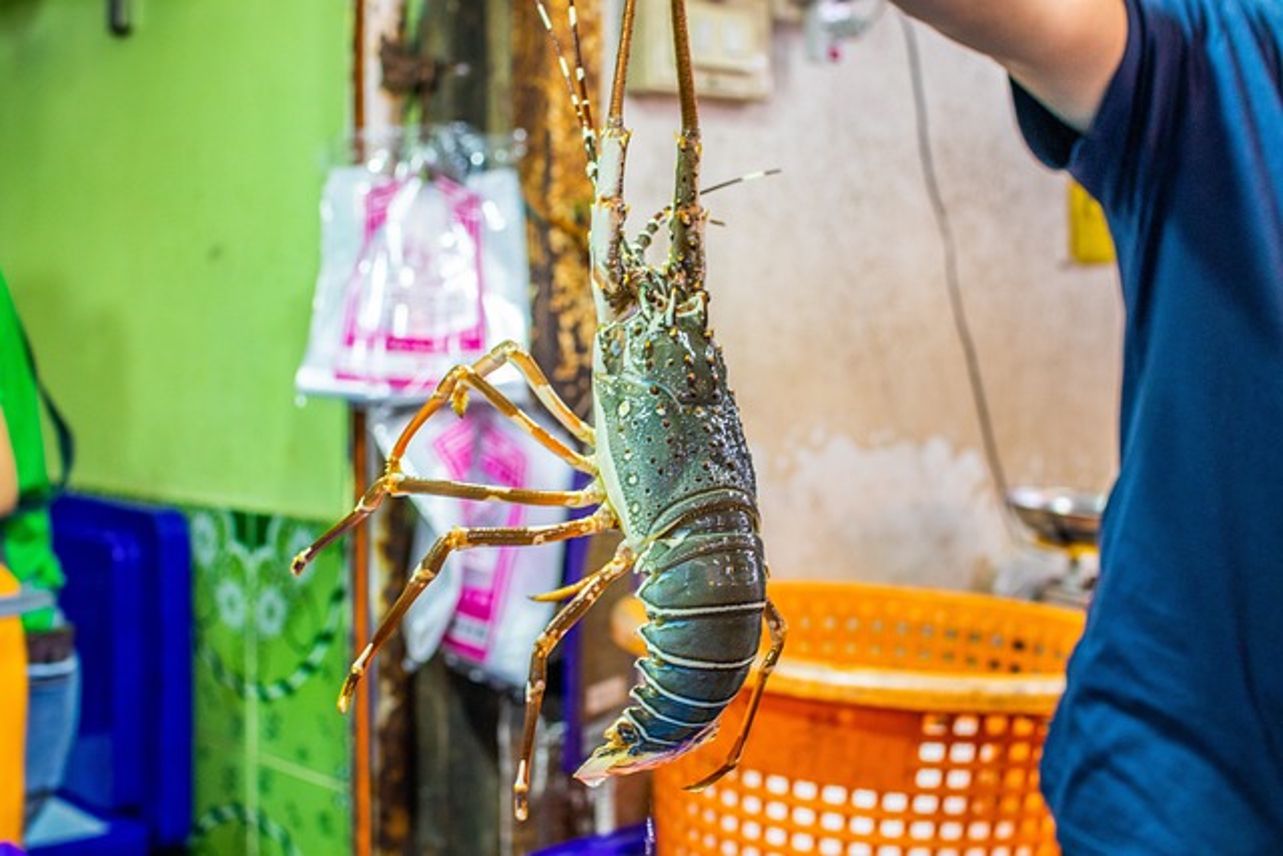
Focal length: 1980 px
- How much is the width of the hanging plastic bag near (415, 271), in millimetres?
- 234 millimetres.
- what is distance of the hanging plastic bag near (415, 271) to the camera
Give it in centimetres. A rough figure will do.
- 196 centimetres.
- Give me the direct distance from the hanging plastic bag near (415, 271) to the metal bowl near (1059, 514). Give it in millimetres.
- 891 millimetres.
